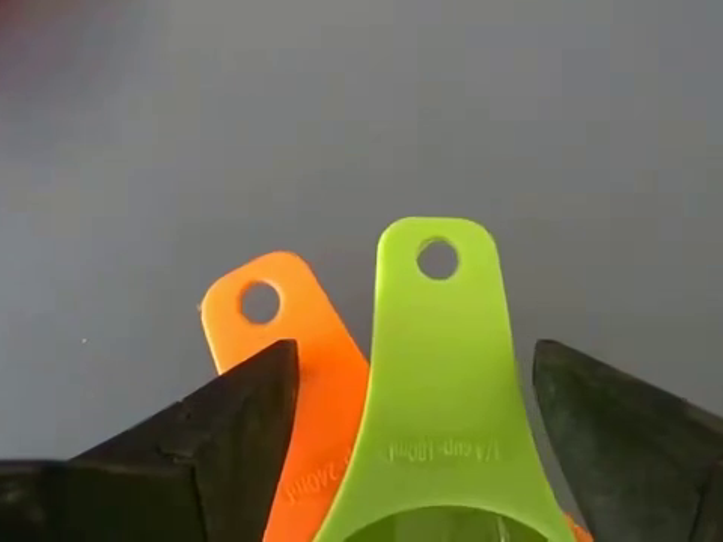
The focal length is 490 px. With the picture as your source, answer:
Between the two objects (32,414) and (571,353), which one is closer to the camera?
(571,353)

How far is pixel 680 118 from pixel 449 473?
148 mm

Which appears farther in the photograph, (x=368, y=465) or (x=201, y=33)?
(x=201, y=33)

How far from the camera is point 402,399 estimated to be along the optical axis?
0.337 feet

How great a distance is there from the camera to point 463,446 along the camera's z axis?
0.324 feet

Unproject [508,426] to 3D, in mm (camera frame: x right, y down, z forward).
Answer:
(31, 32, 100)

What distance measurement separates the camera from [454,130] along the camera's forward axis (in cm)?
16.0

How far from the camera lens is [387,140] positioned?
15.9 cm

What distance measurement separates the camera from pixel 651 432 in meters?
0.066

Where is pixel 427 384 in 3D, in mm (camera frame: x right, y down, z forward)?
(14, 24, 104)

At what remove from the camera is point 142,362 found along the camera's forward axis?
0.157 meters

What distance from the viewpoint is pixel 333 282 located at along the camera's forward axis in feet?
0.523

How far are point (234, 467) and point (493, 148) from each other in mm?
130

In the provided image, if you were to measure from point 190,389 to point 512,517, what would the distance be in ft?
0.351

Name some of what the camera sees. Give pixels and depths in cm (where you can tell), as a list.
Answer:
- orange handle [264, 307]
- green cup [433, 362]: 10.6 cm

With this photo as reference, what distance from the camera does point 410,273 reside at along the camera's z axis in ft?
0.374

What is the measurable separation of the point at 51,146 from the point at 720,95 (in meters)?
0.223
